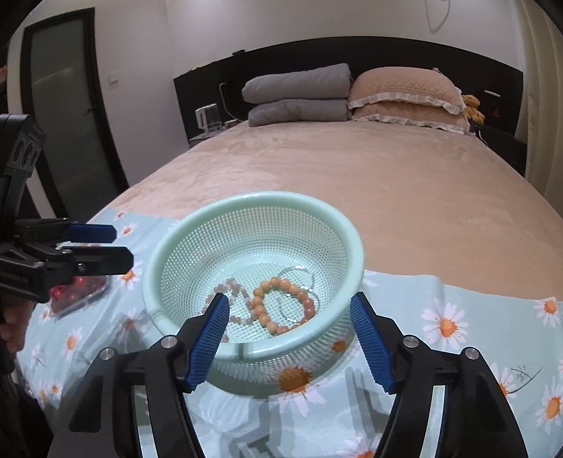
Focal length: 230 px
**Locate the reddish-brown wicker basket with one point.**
I can't see the reddish-brown wicker basket here.

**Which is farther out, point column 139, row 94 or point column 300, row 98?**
point column 139, row 94

